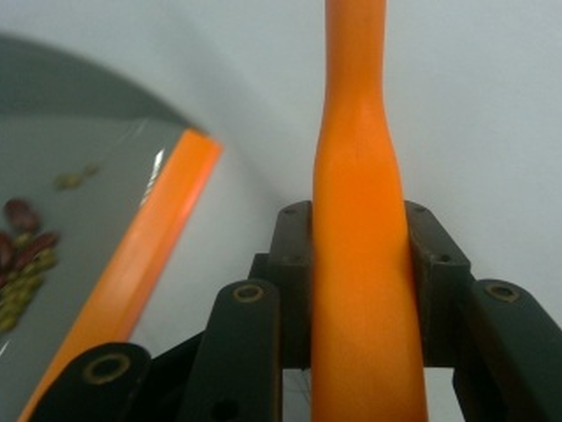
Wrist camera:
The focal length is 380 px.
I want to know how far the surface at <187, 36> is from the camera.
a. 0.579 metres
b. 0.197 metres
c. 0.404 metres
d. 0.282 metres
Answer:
b.
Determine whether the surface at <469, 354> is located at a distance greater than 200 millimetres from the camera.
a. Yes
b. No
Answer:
b.
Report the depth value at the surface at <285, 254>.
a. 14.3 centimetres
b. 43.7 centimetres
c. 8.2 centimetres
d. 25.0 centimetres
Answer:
c.
